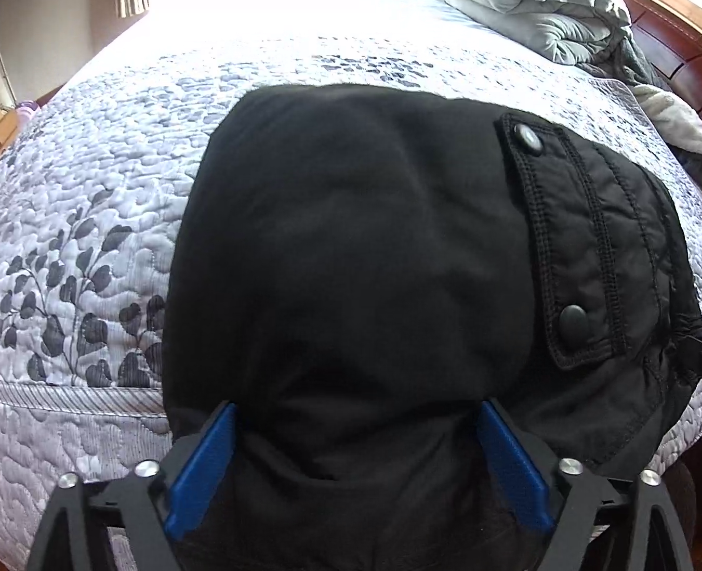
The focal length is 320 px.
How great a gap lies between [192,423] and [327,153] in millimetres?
118

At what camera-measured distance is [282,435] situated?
0.326 ft

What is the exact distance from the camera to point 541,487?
0.06m

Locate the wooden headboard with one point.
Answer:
(696, 63)

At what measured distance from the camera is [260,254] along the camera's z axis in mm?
106

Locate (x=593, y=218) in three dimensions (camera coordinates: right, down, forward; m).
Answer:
(0.114, -0.035, 0.118)

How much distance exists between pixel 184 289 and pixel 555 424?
0.16 metres

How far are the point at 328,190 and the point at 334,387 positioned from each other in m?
0.07

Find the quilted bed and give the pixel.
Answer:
[73, 249]

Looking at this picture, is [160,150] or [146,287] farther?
[160,150]

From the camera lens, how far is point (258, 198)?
11.2 centimetres

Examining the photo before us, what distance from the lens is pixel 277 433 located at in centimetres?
10.0

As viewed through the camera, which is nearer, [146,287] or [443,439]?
[443,439]

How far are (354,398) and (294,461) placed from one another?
0.106ft

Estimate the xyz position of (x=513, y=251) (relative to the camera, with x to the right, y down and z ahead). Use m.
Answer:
(0.061, -0.014, 0.111)

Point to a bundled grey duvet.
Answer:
(545, 5)

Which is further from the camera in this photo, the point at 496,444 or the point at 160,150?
the point at 160,150

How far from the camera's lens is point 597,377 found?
10.5cm

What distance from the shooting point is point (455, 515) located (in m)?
0.09

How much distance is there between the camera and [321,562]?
0.274 ft
